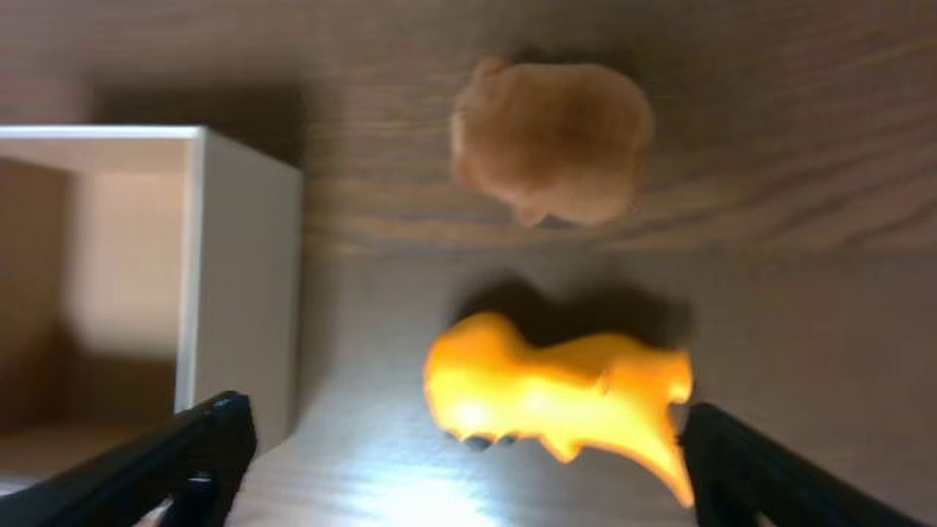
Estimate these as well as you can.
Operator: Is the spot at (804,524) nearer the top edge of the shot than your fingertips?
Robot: Nope.
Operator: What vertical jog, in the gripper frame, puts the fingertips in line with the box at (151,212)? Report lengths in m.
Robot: For the arm to point straight at the box at (151,212), its up/down shift in the tool frame is 0.038 m down.
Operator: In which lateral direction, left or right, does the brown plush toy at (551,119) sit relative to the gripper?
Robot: Confirmed: right.
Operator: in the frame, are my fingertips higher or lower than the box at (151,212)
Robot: The fingertips are lower in the frame.
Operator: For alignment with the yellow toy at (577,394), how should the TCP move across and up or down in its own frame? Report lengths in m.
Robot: The sideways and vertical offset from the gripper's axis to the yellow toy at (577,394) is 0.055 m right and 0.085 m down.
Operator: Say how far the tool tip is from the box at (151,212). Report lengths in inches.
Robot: That's about 13.4 in.
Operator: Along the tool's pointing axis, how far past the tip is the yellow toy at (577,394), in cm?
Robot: The yellow toy at (577,394) is 11.4 cm ahead.
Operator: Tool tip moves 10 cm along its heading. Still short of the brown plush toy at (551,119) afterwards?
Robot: yep
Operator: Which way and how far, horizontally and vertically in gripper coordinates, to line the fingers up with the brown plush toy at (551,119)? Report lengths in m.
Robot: The gripper should go 0.041 m right and 0.038 m up.
